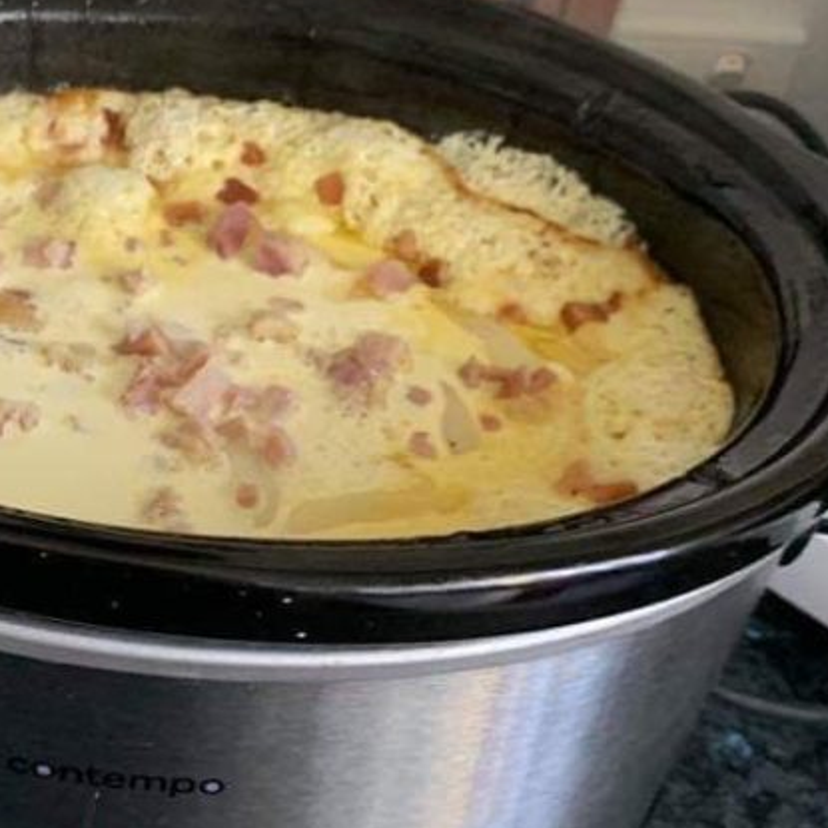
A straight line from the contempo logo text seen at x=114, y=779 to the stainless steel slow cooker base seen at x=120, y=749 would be 0.011 m long.
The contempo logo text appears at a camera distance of 0.651 m.
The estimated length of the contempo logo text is 0.055 m.
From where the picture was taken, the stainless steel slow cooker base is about 0.644 m away.
